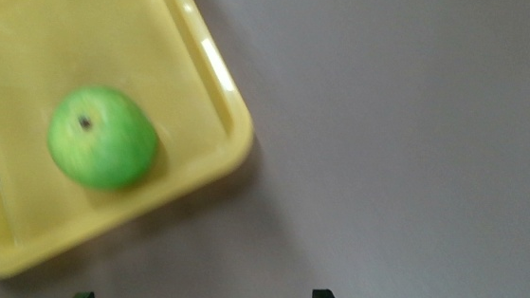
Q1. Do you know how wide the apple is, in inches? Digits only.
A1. 2.8

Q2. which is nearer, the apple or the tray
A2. apple

